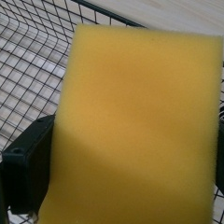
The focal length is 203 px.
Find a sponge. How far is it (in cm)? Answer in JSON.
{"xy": [140, 116], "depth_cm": 8.2}
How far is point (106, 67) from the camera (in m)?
0.086
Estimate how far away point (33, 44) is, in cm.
22.7
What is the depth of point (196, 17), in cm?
23.7
